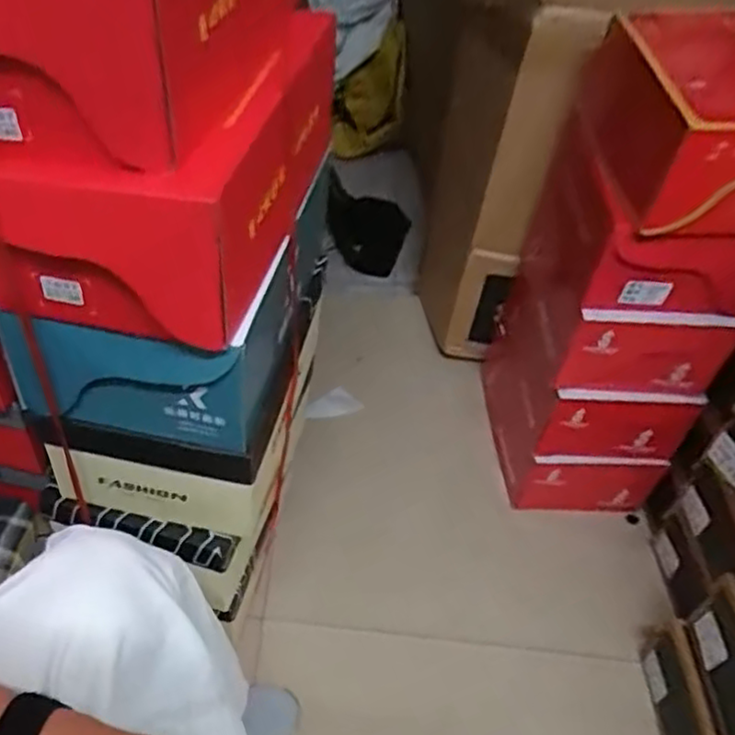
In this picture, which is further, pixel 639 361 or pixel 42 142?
pixel 639 361

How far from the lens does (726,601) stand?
2.883 feet

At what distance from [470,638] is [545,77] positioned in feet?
2.560

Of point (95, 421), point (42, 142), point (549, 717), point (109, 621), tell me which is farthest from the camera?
point (549, 717)

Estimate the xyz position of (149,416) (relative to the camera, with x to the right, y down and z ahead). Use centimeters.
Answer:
(-18.9, 4.2, 57.7)

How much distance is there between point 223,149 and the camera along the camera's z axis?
0.507m

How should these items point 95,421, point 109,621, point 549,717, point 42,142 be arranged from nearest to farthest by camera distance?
point 109,621 → point 42,142 → point 95,421 → point 549,717

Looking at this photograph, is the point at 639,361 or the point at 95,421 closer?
the point at 95,421

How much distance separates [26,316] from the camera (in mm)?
525

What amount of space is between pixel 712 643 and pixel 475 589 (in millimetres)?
287

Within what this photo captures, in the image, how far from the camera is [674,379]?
103.7 centimetres

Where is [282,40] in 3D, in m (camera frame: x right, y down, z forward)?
(-0.075, -0.239, 0.594)

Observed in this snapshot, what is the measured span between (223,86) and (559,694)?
2.779 feet

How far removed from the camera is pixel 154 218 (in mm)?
449

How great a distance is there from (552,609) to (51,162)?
0.869 m

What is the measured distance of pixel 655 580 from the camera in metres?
1.064

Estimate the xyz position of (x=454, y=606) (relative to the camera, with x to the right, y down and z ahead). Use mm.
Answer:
(123, 355, 1022)

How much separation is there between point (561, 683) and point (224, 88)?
84.3 cm

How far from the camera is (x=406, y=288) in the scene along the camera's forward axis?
1.626 m

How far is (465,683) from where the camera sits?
95.1 centimetres

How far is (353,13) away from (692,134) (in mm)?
1120

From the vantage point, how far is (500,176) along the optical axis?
4.110 ft
